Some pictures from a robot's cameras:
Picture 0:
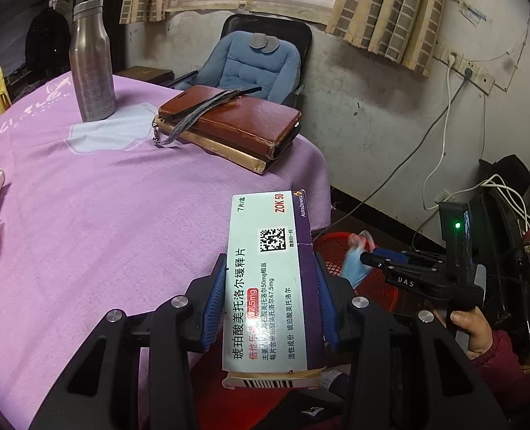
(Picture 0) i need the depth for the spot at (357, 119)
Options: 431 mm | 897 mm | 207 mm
897 mm
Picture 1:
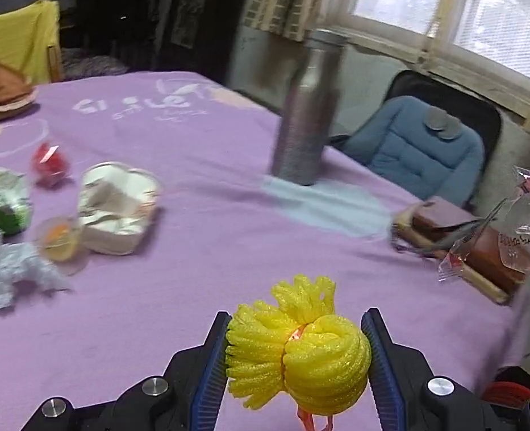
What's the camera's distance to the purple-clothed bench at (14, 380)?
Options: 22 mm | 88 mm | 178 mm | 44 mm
178 mm
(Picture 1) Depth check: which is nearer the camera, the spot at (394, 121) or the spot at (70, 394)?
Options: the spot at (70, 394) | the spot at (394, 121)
the spot at (70, 394)
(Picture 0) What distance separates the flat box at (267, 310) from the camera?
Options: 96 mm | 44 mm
96 mm
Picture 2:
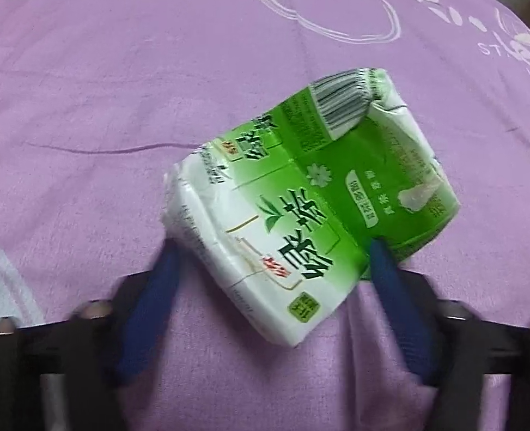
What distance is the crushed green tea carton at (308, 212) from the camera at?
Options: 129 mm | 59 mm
129 mm
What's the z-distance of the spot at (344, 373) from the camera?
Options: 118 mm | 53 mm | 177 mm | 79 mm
118 mm
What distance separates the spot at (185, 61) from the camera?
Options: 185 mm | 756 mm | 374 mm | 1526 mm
185 mm
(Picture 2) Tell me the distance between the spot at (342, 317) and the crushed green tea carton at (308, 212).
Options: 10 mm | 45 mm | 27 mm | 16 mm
45 mm
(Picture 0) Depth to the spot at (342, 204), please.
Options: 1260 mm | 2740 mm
1260 mm
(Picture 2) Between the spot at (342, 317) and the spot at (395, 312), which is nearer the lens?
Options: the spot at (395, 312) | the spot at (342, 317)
the spot at (395, 312)
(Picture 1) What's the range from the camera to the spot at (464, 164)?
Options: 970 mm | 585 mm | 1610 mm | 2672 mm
970 mm
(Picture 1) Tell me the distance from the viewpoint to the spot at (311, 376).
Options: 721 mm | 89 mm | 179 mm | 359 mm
89 mm
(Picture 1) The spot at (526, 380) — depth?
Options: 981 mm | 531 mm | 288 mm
981 mm
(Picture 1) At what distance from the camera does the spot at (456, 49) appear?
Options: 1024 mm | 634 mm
1024 mm
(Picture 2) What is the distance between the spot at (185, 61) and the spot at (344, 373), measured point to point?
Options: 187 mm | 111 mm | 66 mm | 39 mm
187 mm
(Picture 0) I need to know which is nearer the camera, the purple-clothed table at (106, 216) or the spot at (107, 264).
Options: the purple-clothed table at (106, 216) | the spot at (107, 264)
the spot at (107, 264)
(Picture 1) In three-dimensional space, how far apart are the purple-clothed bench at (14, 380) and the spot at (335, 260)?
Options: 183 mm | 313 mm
313 mm
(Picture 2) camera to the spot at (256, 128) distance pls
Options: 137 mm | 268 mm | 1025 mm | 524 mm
137 mm
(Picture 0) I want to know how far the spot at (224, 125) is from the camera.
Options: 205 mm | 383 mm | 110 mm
205 mm
